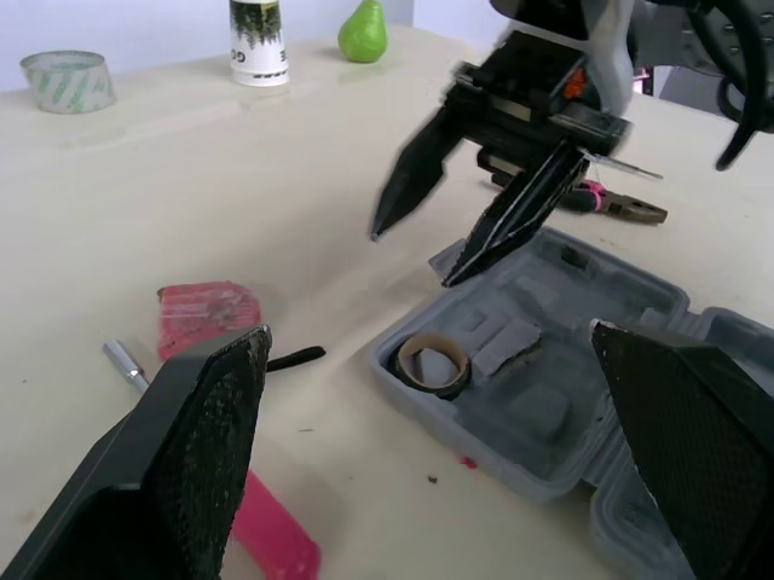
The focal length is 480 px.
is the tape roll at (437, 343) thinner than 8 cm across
Yes
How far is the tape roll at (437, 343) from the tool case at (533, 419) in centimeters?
6.0 cm
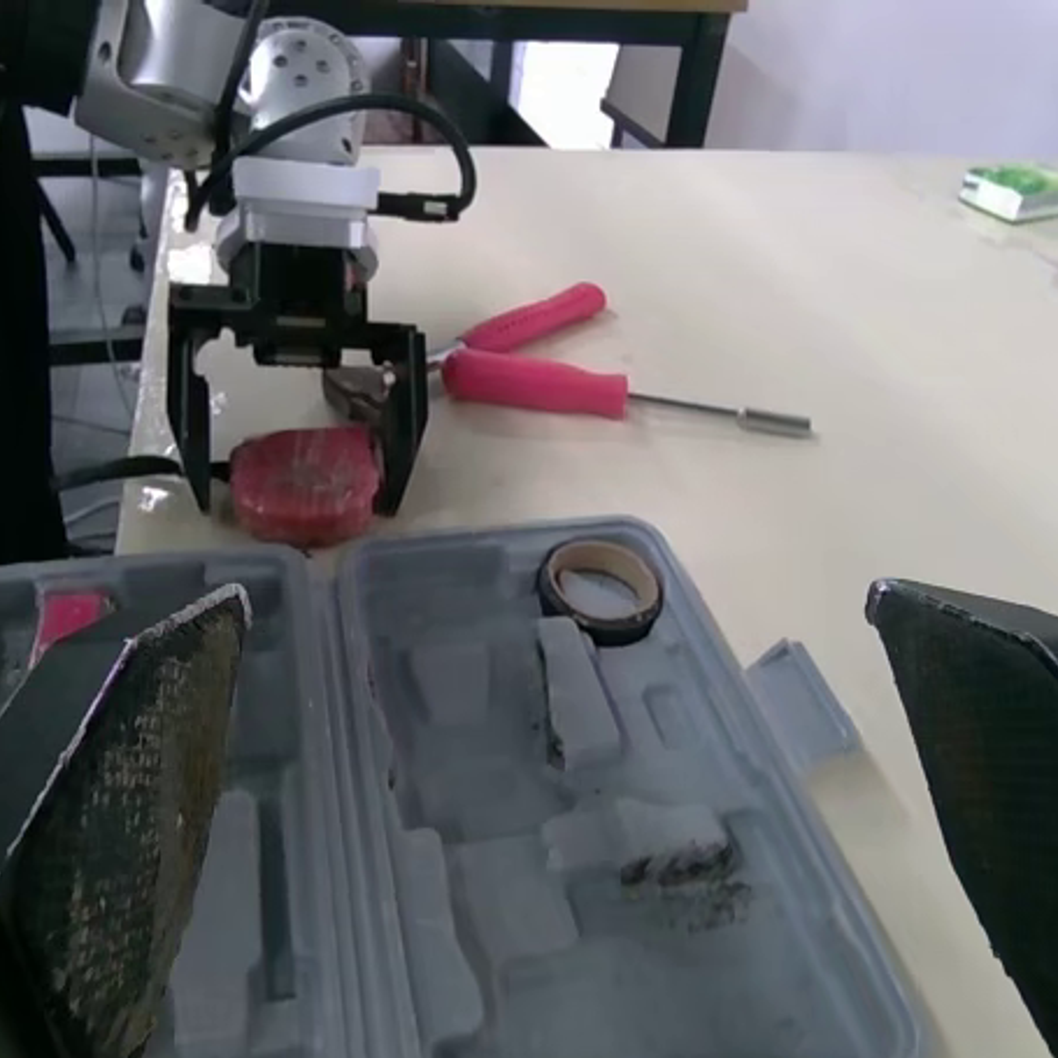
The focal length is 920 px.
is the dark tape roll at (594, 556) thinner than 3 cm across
No
